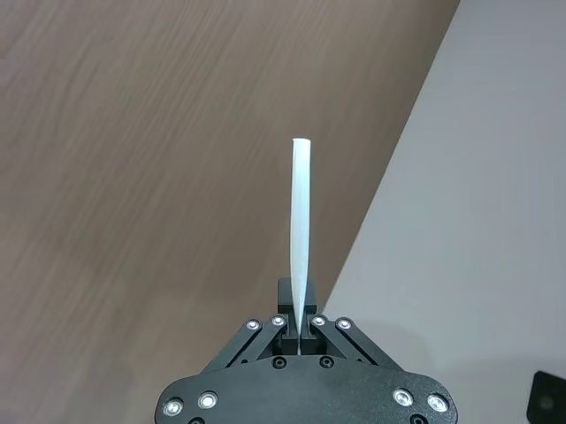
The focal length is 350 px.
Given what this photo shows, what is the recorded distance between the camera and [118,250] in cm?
32.7

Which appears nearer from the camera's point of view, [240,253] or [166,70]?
[166,70]

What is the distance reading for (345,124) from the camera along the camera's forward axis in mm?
577

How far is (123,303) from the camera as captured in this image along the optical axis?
0.354m

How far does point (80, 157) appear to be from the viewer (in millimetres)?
270

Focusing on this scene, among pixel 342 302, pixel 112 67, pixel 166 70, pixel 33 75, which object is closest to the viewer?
pixel 33 75

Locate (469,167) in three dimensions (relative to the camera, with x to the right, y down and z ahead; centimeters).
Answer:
(32.7, -8.1, 60.4)

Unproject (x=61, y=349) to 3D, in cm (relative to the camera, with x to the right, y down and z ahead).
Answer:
(-20.1, 12.4, 31.4)

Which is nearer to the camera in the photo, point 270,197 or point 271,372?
point 271,372

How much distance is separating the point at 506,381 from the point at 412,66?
23.31 inches

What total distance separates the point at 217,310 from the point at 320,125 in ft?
1.015

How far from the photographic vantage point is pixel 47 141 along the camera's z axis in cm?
24.8

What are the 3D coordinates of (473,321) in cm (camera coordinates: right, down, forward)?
(30.0, 16.9, 54.1)

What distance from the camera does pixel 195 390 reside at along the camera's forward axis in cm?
11.7

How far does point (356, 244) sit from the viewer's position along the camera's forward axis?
699 mm

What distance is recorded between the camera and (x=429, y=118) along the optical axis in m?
0.671

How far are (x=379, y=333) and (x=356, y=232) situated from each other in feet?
0.671

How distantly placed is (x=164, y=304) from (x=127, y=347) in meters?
0.059

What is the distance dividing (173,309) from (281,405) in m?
0.337

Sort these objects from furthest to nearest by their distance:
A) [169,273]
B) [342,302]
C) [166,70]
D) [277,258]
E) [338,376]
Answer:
[342,302] > [277,258] > [169,273] > [166,70] > [338,376]

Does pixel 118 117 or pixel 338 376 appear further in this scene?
pixel 118 117

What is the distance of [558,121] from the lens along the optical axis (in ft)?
1.775

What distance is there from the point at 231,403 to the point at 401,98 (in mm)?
739
